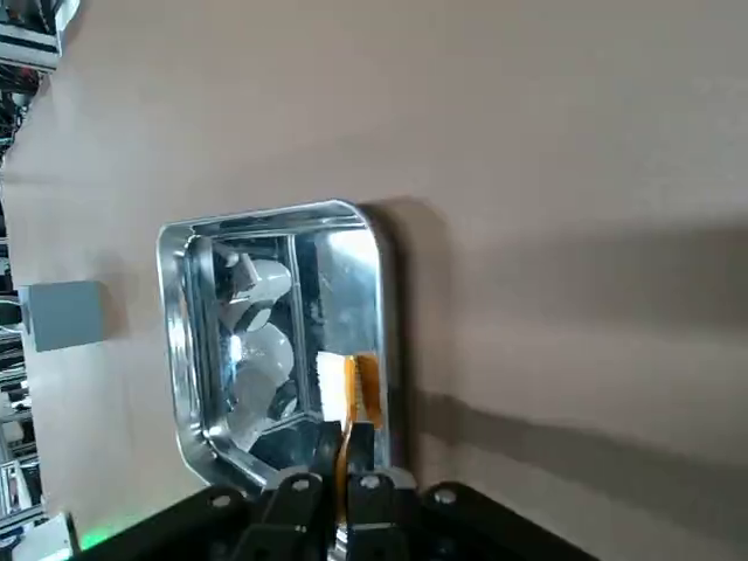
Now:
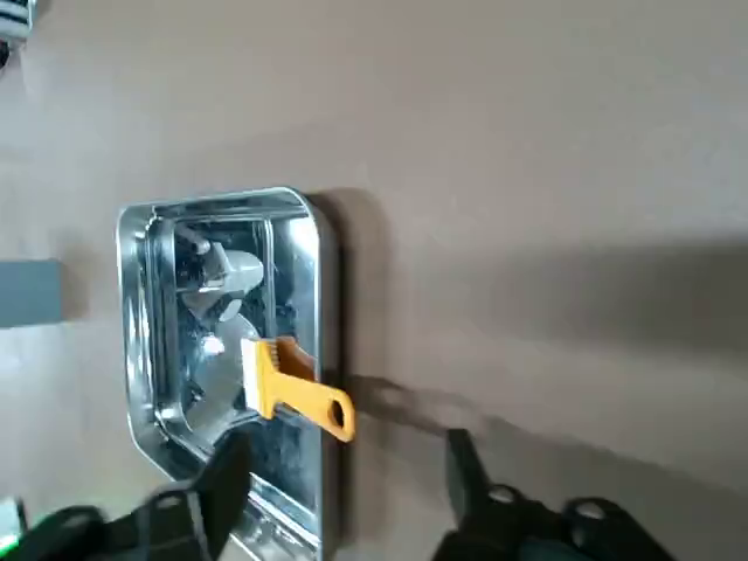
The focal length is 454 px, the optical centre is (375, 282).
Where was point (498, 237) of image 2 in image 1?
[578, 240]
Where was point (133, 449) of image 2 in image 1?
[183, 468]
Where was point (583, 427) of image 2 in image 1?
[693, 443]
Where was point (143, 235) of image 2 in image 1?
[182, 253]
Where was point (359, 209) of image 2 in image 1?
[415, 216]
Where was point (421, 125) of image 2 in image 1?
[482, 124]
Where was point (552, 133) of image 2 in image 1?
[639, 124]
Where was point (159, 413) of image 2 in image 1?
[207, 431]
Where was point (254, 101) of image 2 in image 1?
[292, 110]
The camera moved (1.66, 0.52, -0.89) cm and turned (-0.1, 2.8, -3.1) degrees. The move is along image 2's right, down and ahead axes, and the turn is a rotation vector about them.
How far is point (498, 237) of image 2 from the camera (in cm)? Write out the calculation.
In image 1: (578, 240)
Lens distortion: small
Corrected for the turn = (578, 240) rotated by (0.1, -2.8, 3.1) degrees = (554, 250)
Shift in x = 554 − 498 = 56 px
Pixels from centre = 554 − 375 = 179 px
Depth = (focal length × move right − pixels from centre × move ahead) ÷ shift = (454 × 1.66 − 179 × (-0.89)) ÷ 56 = (753.64 − (-159.31)) ÷ 56 = 912.95 ÷ 56 = 16.3 cm
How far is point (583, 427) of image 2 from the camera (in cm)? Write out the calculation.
In image 1: (693, 443)
Lens distortion: small
Corrected for the turn = (693, 443) rotated by (0.1, -2.8, 3.1) degrees = (652, 453)
Shift in x = 652 − 583 = 69 px
Pixels from centre = 652 − 375 = 277 px
Depth = (focal length × move right − pixels from centre × move ahead) ÷ shift = (454 × 1.66 − 277 × (-0.89)) ÷ 69 = (753.64 − (-246.53)) ÷ 69 = 1000.17 ÷ 69 = 14.5 cm
